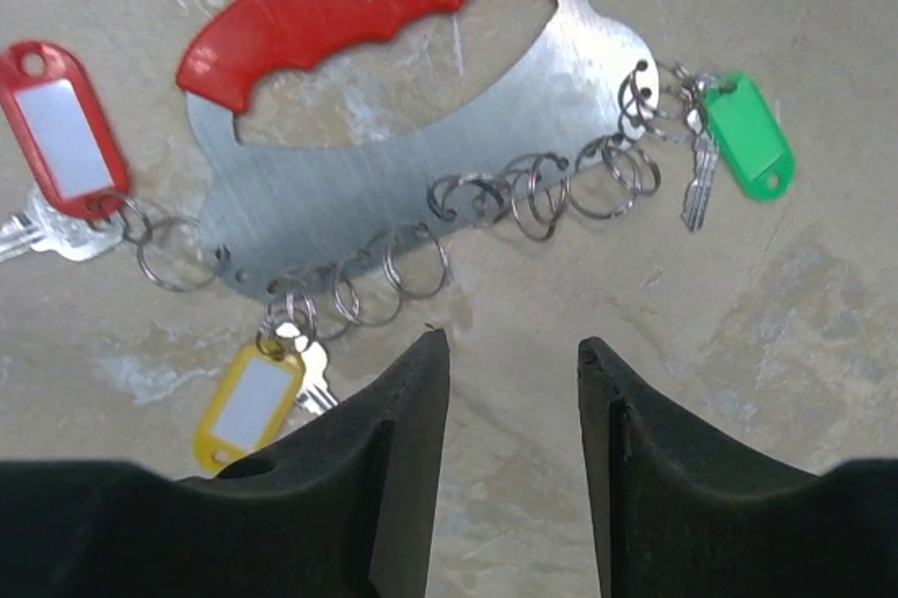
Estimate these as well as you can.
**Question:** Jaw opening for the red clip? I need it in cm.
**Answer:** Roughly 2.3 centimeters

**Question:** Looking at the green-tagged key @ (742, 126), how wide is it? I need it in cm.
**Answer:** Roughly 2.2 centimeters

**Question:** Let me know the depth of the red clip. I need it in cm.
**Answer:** Roughly 17.1 centimeters

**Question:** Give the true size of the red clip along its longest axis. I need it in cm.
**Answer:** Roughly 4.9 centimeters

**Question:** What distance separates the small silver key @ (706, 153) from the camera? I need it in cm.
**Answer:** Roughly 22.1 centimeters

